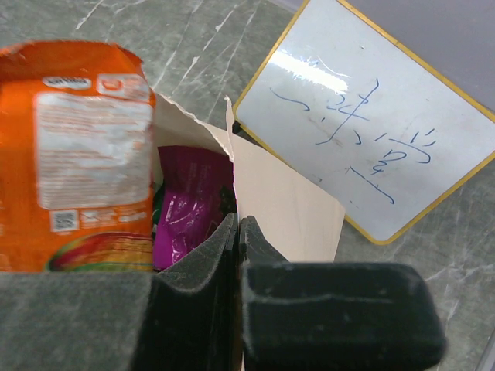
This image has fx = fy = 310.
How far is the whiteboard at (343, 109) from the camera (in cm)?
40.3
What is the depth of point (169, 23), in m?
0.54
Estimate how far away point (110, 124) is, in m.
0.16
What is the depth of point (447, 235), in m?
0.45
